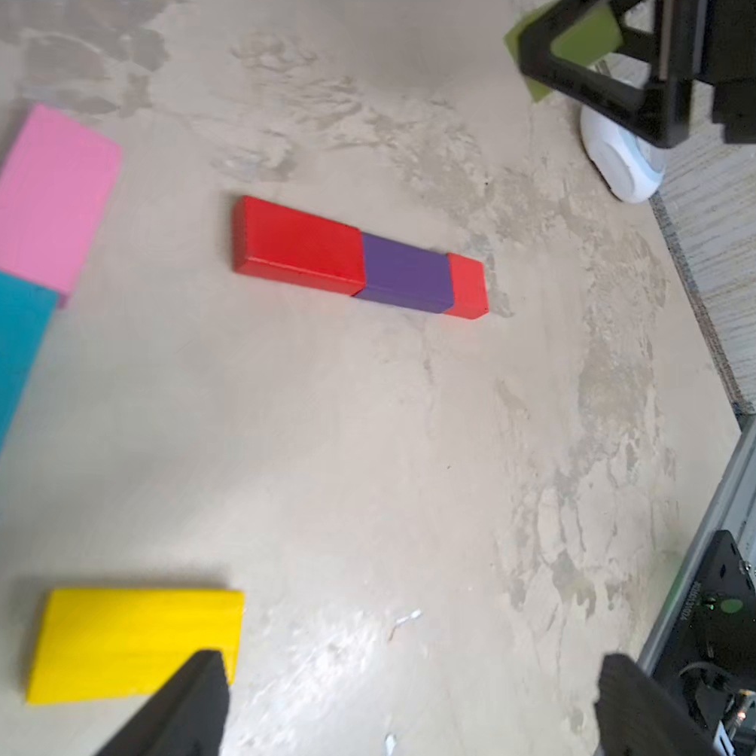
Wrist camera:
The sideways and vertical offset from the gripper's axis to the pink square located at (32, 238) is 12.6cm to the left and 5.6cm up.
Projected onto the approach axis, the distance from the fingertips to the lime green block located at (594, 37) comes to 18.6cm.
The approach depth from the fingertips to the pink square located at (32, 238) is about 10.6cm.
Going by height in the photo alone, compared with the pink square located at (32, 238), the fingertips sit lower.
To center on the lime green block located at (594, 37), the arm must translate right.
